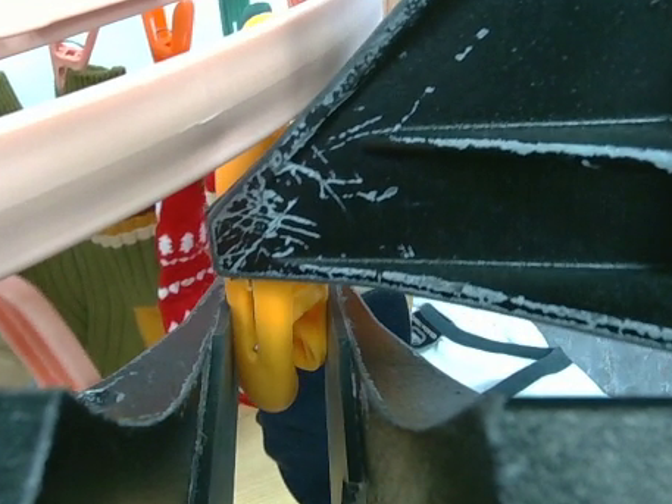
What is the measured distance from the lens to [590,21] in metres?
0.07

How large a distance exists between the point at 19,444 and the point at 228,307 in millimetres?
86

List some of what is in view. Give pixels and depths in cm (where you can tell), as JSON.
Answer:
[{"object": "hanger", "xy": [108, 156]}, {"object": "orange clip", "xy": [271, 376], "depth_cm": 12.1}]

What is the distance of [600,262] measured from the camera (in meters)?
0.09

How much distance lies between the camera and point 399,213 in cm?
9.2

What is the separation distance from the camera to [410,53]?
81 millimetres

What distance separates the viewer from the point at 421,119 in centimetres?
8.5

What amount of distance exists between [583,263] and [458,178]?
2.2 cm

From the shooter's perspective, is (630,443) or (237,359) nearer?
(630,443)

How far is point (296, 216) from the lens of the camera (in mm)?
95

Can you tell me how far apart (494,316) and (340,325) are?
474 millimetres

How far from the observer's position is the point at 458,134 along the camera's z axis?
0.08m

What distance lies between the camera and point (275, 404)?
0.13 metres

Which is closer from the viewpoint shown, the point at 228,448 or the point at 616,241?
the point at 616,241

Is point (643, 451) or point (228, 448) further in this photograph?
point (228, 448)

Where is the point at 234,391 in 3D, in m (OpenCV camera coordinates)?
(-0.020, 0.027, 0.112)

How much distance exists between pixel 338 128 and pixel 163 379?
0.04 metres

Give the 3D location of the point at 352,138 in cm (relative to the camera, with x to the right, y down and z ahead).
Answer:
(0.2, -1.7, 8.8)
